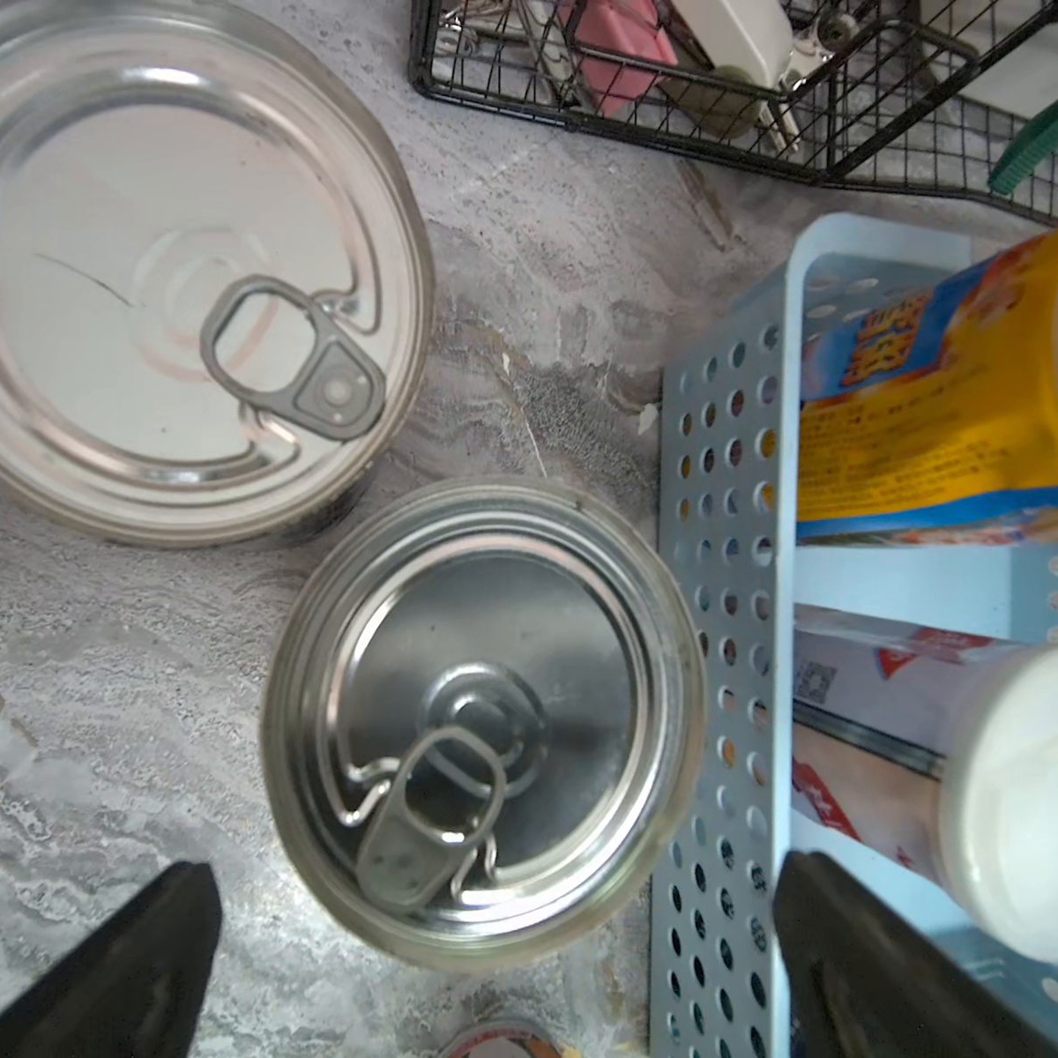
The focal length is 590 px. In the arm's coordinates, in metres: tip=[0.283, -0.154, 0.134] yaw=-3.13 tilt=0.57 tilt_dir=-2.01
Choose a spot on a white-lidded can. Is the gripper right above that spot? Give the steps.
White-lidded can: pixel (991, 758)
Going straight down, the gripper lands at: (473, 831)
Gap right in the picture: about 0.108 m
Gap up in the picture: about 0.009 m
Picture right, in the arm's axes = (cos(yaw), sin(yaw)) = (cos(-3.13), sin(-3.13)) = (-1.000, -0.012)
Picture up, in the arm's axes = (-sin(yaw), cos(yaw)) = (0.012, -1.000)
Move = gap right * picture right + gap up * picture up = 0.108 * (-1.000, -0.012) + 0.009 * (0.012, -1.000) = (-0.108, -0.010) m
Goal = tip + move = (0.283, -0.154) + (-0.108, -0.010) = (0.175, -0.164) m
Length of the move = sqrt((-0.108)^2 + (-0.010)^2) = 0.108 m
Lined up (within 0.02 m)? 0.108 >= 0.02, so no
